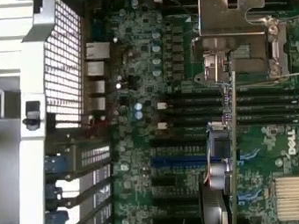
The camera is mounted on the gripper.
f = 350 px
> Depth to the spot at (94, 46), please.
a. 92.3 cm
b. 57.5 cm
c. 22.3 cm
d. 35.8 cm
d.
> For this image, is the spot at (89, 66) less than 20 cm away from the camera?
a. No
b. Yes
a.
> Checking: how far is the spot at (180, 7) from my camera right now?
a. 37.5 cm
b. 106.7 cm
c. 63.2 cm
a.
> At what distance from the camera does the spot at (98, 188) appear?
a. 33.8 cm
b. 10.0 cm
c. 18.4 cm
a.
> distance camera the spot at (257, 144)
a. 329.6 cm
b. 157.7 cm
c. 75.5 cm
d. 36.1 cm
d.
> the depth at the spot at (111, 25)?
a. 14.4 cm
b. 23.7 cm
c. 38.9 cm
c.
